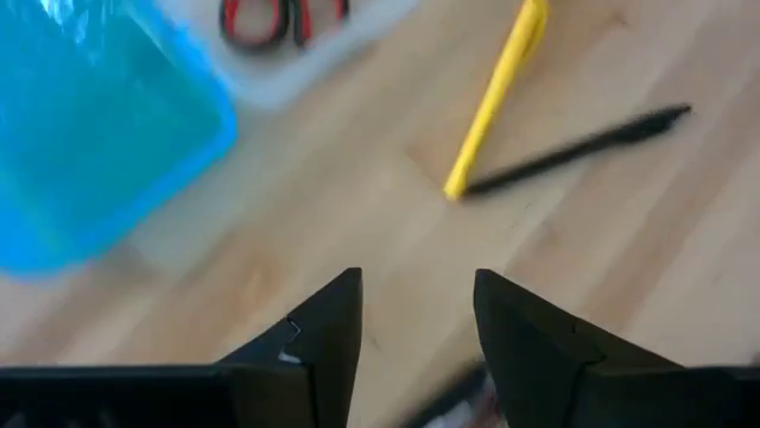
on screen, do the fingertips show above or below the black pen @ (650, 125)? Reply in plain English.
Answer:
In the photo, the fingertips are below the black pen @ (650, 125).
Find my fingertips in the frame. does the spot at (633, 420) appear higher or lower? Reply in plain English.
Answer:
In the frame, the spot at (633, 420) appears lower than the fingertips.
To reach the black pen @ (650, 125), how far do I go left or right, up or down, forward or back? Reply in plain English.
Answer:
It needs 15cm to the right, 3cm up and 13cm forward.
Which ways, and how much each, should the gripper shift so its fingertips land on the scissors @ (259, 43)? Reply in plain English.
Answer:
8cm to the left, 7cm up and 14cm forward in the gripper frame.
